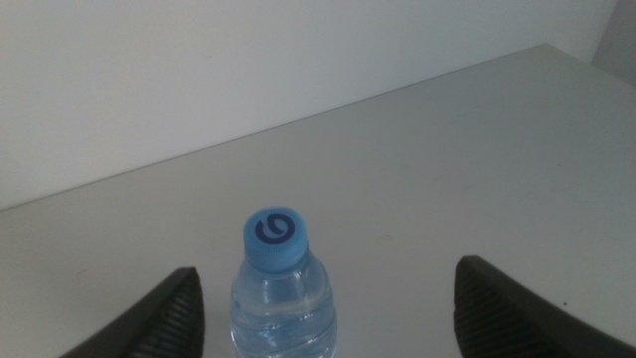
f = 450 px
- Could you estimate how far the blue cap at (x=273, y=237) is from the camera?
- 22 cm
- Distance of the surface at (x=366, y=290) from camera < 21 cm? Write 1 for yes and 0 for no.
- 0
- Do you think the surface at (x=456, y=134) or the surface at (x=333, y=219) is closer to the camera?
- the surface at (x=333, y=219)
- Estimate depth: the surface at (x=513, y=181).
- 48 cm
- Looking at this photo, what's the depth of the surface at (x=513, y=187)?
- 47 cm
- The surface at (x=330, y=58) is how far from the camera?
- 52 cm
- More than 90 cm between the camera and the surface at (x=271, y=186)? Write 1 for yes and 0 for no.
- 0
